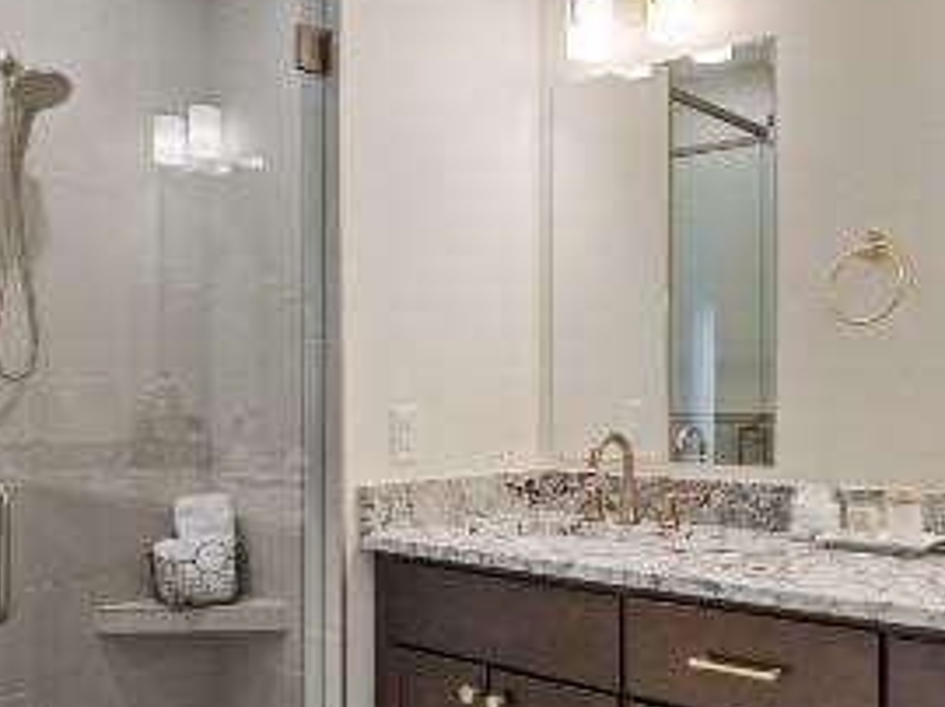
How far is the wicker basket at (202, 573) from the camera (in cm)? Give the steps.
Edge pixels: (149, 571), (242, 571)
Actual size ≈ 18.5 cm
Apparent size = 242 - 149 = 93 px
Focal length ≈ 1080 px
Distance from the camera = focal length × actual size / apparent size = 1080 × 18.5 / 93 = 214.8 cm
